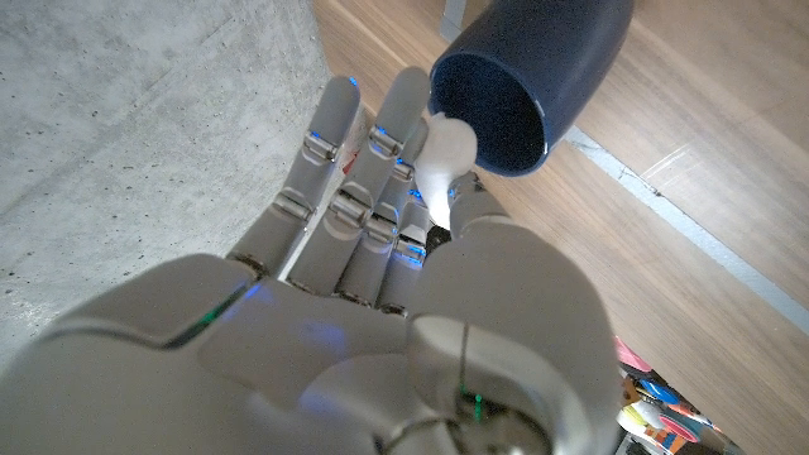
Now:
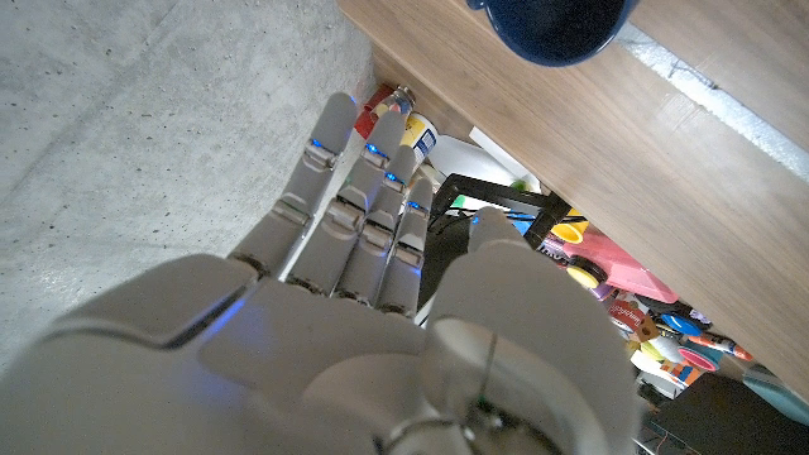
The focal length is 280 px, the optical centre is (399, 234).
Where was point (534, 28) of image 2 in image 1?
[487, 139]
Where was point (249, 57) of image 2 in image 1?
[239, 114]
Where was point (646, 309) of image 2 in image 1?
[625, 373]
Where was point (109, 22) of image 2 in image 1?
[98, 88]
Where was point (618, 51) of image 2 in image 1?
[574, 150]
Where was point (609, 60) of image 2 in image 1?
[567, 156]
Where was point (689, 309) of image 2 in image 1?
[664, 380]
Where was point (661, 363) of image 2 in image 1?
[645, 427]
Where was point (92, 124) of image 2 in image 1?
[69, 177]
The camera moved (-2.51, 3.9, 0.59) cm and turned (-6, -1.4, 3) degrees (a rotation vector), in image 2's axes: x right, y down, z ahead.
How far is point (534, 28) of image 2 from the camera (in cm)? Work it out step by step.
Same point in image 1: (487, 139)
Lens distortion: small, but non-square pixels can throw off triangulation
Estimated depth: about 18.5 cm
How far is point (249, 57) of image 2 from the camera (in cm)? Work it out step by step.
Same point in image 1: (239, 114)
Lens distortion: small, but non-square pixels can throw off triangulation
Estimated depth: about 41.8 cm
